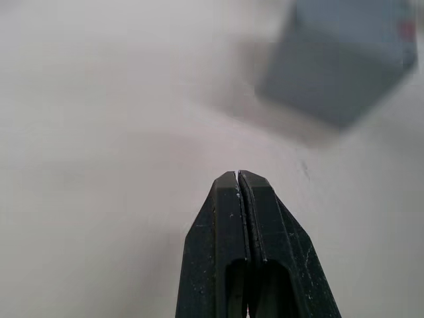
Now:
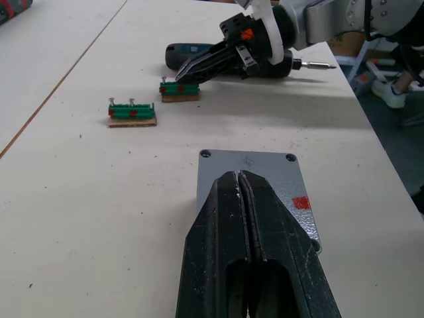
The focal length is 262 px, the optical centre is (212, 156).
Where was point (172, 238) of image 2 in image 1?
[238, 57]
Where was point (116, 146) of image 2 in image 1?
out of view
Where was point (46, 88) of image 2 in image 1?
out of view
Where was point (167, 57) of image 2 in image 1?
out of view
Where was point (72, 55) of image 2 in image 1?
out of view
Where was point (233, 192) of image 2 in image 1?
on the gripper
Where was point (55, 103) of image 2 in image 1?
out of view
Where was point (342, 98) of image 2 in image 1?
out of view
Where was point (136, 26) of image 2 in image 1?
out of view
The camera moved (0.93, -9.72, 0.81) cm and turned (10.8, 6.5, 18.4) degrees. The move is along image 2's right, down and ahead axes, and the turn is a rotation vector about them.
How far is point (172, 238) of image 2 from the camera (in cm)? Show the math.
Match in image 1: (238, 57)
Lens distortion: small
Corrected for the turn = (238, 57) rotated by (-10.8, -6.5, -18.4) degrees = (185, 111)
Parallax in y = 111 - 238 = -127 px
Pixels from centre = 111 - 156 = -45 px
Depth = (focal length * move down - pixels from centre * move ahead) / parallax = (262 * (-9.72) - (-45) * 0.81) / (-127) = (-2546.64 - (-36.45)) / (-127) = -2510.19 / (-127) = 19.8 cm
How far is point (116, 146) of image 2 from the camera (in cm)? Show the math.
Match in image 1: out of view, so can't triangulate
Depth by eye: about 25.6 cm
